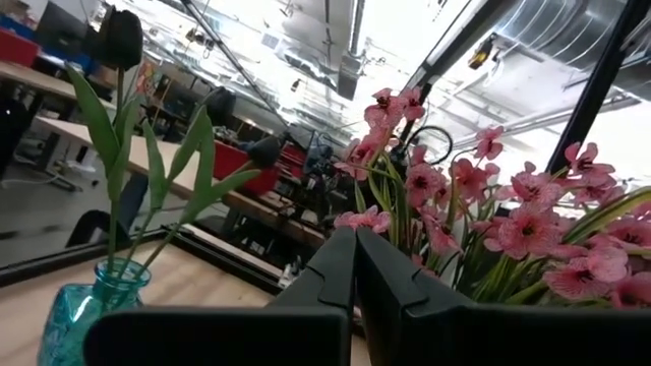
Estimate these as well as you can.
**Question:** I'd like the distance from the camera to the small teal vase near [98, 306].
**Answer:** 28.0 cm.

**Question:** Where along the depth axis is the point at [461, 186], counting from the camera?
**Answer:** 28.6 cm.

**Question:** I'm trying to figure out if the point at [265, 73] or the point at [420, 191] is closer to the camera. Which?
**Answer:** The point at [420, 191].

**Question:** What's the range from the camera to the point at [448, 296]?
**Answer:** 6.3 cm.

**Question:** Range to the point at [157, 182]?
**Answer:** 33.5 cm.

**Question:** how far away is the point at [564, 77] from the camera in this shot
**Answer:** 319.2 cm.

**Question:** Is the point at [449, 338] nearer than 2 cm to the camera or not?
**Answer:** No.

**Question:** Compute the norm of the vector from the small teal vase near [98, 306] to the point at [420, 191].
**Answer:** 29.6 cm.

